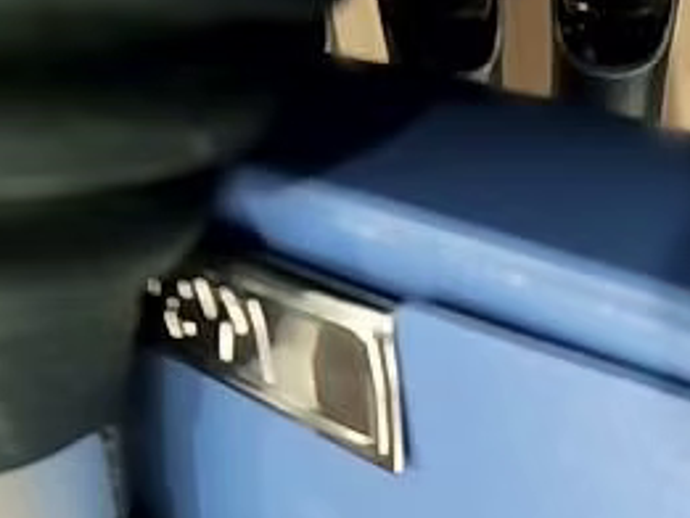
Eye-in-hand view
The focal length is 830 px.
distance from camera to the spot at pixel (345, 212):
7.0cm.
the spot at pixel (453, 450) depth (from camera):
6.7cm.
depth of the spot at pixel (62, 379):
7.4cm.
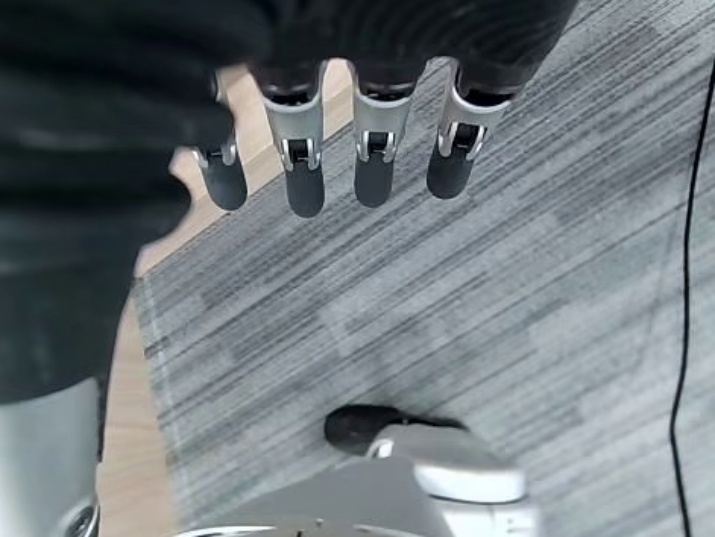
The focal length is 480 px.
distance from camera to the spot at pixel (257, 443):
63.8cm.
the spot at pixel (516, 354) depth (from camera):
61.5cm.
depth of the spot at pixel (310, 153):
15.9cm.
